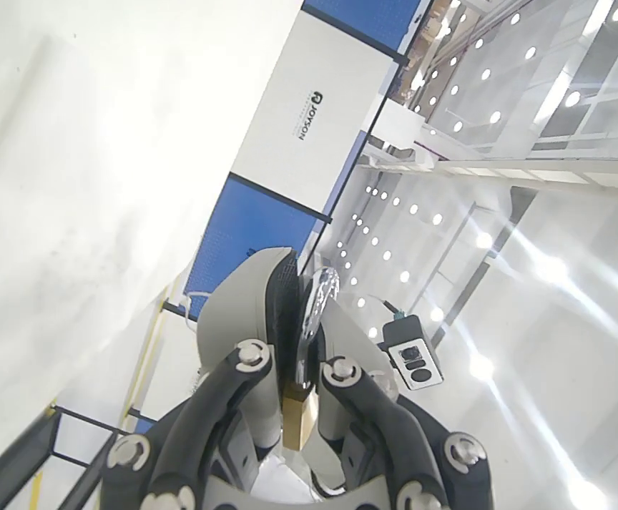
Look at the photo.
Taking depth into account, the point at x=395, y=264 and the point at x=401, y=67 are 4.2 meters apart.
In the real scene, the point at x=528, y=239 and the lock at pixel x=296, y=418 are separated by 4.9 meters, point to point.
The distance from the point at x=163, y=374 to the silver shackle at pixel x=319, y=297 is 4.3 meters.
The range from the camera to the point at x=401, y=67 is 2.5 meters.
